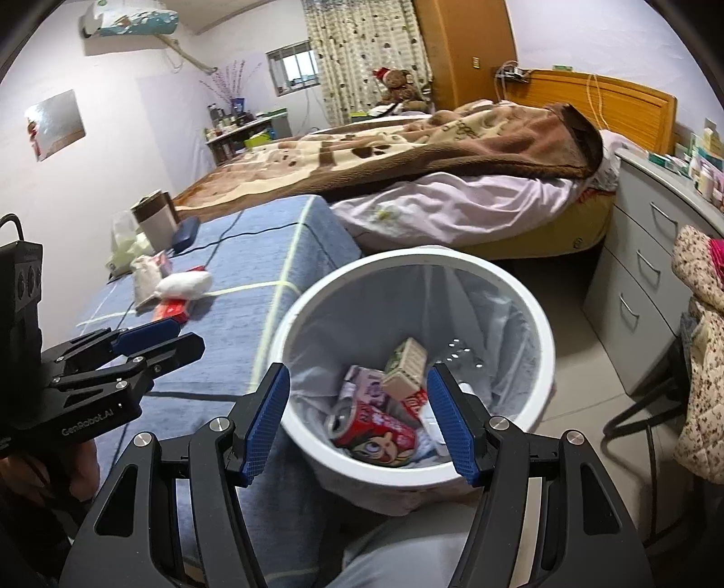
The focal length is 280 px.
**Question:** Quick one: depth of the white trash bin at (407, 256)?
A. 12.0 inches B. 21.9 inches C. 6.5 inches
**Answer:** A

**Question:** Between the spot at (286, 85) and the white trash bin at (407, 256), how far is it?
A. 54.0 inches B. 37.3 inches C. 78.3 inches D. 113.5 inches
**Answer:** D

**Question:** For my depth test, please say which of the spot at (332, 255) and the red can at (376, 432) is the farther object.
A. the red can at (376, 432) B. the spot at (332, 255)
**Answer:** B

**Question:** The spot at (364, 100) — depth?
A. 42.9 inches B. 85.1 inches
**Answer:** B

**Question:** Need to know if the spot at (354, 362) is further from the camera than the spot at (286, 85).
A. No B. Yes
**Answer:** A

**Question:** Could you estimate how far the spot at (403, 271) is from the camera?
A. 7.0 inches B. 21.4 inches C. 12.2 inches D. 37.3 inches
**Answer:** C

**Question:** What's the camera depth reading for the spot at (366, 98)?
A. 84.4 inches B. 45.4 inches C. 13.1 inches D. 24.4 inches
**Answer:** A

